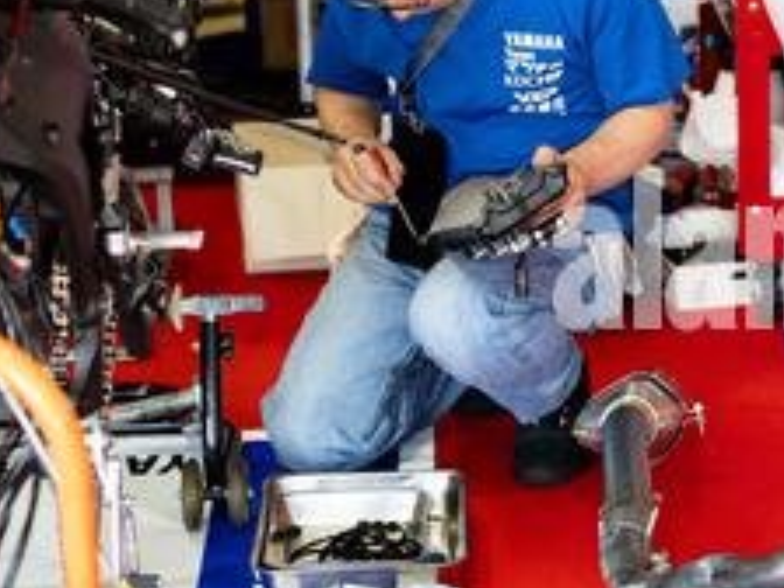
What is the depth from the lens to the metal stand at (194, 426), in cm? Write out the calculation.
Opposite edges: (209, 293), (191, 531)
True size across the line of sight ≈ 37.7 cm
Size in the image = √((209 − 191)² + (531 − 293)²) = 239 px
Focal length ≈ 2370 px
Depth = focal length × true size ÷ size in the image = 2370 × 37.7 ÷ 239 = 373.8 cm
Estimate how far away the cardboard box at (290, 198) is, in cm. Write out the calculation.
Opposite edges: (275, 124), (275, 273)
True size across the line of sight ≈ 30.5 cm
Size in the image = 273 − 124 = 149 px
Depth = focal length × true size ÷ size in the image = 2370 × 30.5 ÷ 149 = 485.1 cm
